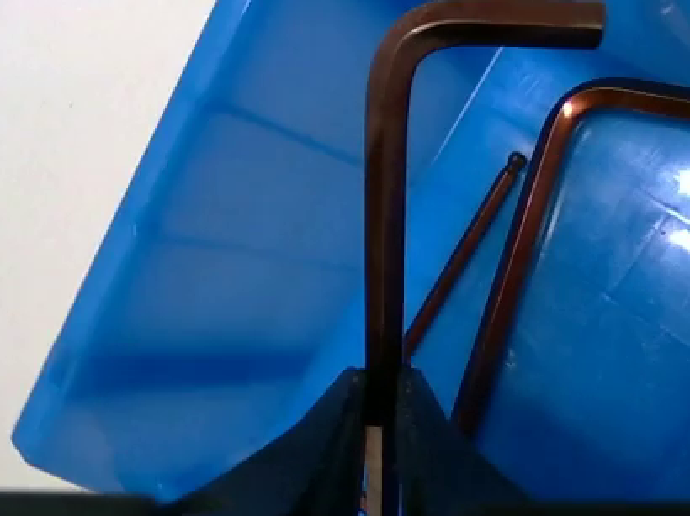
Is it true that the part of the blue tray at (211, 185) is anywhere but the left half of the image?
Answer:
no
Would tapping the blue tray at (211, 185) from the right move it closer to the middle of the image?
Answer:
no
